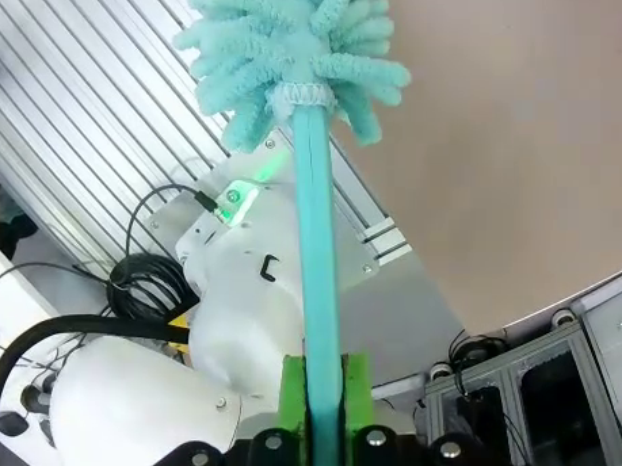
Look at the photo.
Out of the point at (8, 109) and the point at (49, 220), closest to the camera is the point at (8, 109).
The point at (88, 182) appears at a camera distance of 61 centimetres.
Relative to the camera, the point at (546, 355) sits at a depth of 125 centimetres.
Between the point at (346, 416) and the point at (100, 136), the one that comes first in depth is the point at (346, 416).
